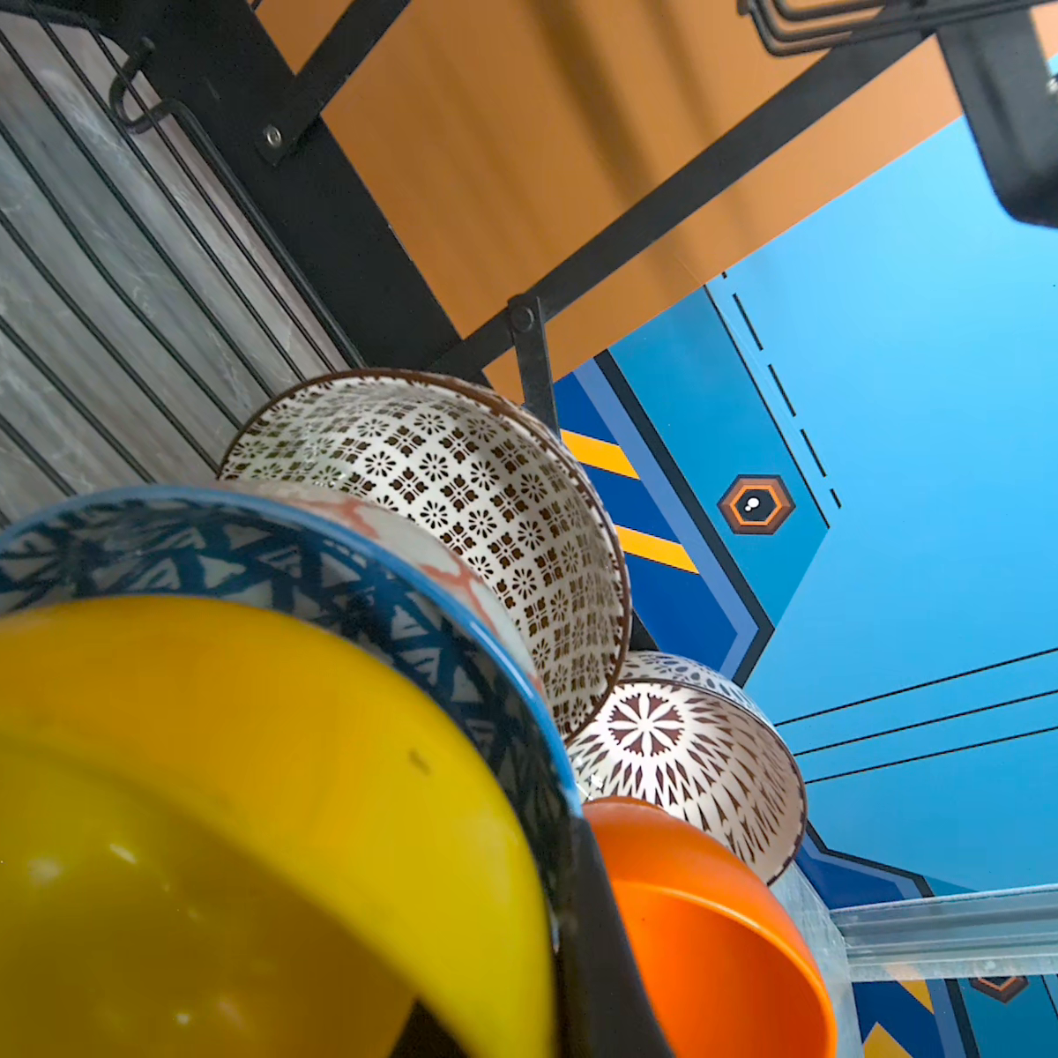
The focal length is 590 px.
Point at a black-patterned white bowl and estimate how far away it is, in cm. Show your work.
Pixel: (419, 443)
Edges: (296, 387), (627, 634)
Span in the image = sqrt((627 - 296)^2 + (634 - 387)^2) = 413 px
True span ≈ 12.5 cm
Distance from the camera = focal length * true span / span in the image = 590 * 12.5 / 413 = 17.9 cm
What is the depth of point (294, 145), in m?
0.28
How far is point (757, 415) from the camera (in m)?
0.36
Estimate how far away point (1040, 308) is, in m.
0.30
